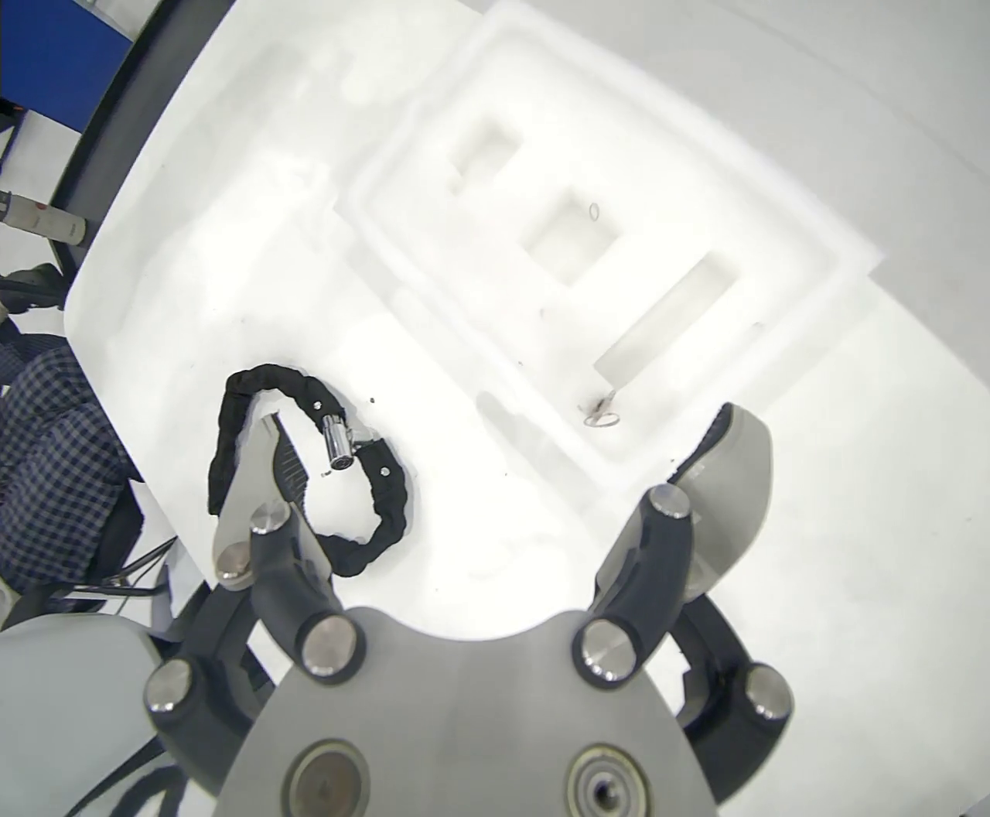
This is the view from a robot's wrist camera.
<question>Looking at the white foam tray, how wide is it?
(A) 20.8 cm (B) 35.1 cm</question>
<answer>(A) 20.8 cm</answer>
